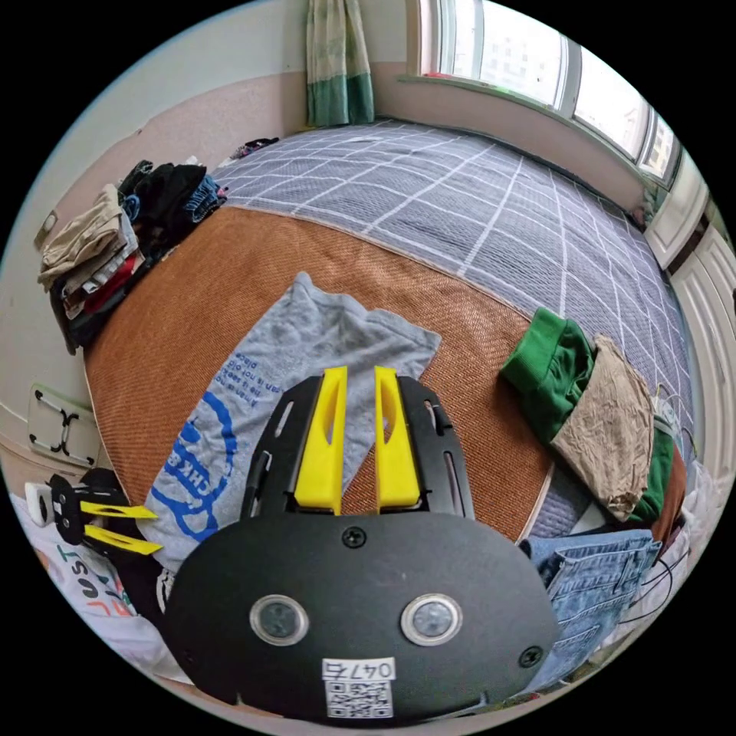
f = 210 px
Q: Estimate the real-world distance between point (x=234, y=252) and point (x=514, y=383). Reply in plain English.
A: The distance is about 59.5 centimetres.
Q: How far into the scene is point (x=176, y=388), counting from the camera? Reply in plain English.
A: The camera is 28.2 centimetres from point (x=176, y=388).
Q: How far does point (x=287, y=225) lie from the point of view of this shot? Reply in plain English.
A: It's roughly 41.1 centimetres from the lens.
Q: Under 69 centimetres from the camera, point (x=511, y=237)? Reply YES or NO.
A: YES
